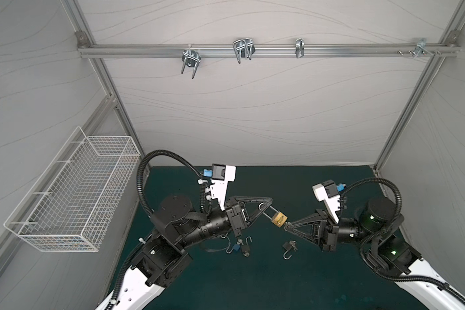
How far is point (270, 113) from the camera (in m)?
1.032
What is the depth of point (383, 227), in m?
0.482
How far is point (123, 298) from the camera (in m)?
0.415
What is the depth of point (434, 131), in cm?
91.0
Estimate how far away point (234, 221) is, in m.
0.468
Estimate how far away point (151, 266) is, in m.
0.446
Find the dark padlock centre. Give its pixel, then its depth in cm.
(246, 252), 94.2 cm
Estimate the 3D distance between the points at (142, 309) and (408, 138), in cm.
116.2
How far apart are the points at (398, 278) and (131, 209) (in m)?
1.070
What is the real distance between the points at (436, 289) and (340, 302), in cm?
42.9
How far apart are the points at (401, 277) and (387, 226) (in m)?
0.116
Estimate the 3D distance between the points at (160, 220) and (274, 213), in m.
0.246
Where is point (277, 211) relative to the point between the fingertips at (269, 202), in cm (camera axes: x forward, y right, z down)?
1.1, 1.8, 2.1
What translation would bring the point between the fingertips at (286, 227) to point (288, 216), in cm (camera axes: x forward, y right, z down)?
-1.5, 0.1, -2.6
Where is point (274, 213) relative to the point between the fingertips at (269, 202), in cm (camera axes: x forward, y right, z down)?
1.4, 1.2, 2.6
